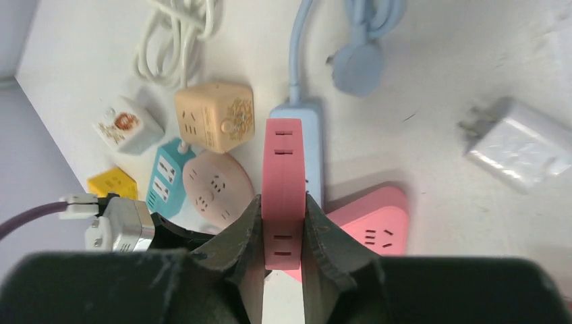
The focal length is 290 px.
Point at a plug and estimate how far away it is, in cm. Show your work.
Pixel: (519, 141)
Endpoints: (495, 175), (536, 111)
Apparent span = sqrt((536 - 495)^2 + (175 - 111)^2) = 76 px
Real span ≈ 4.4 cm
Distance from the camera = focal length * real span / apparent span = 290 * 4.4 / 76 = 16.8 cm
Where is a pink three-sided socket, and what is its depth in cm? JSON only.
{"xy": [282, 202], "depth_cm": 12.1}
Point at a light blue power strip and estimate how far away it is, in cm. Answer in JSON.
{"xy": [304, 111], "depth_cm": 24.3}
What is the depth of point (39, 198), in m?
0.699
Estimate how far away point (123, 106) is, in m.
0.368
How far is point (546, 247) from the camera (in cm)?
20.8
